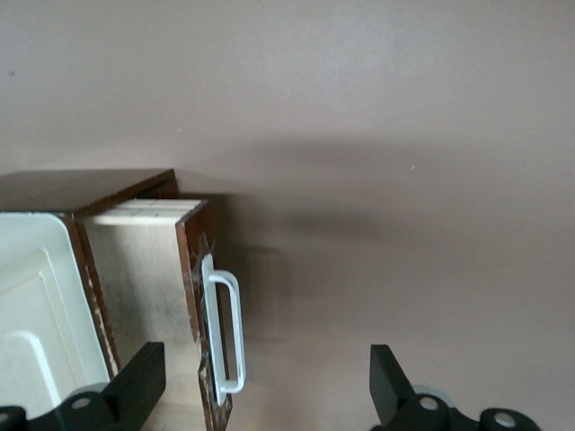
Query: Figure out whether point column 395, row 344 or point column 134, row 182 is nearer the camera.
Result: point column 134, row 182
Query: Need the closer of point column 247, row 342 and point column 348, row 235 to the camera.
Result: point column 348, row 235
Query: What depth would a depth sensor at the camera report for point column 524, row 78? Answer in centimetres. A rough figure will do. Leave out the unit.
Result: 41
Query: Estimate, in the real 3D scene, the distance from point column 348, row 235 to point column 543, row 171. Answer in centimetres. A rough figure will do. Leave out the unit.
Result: 26
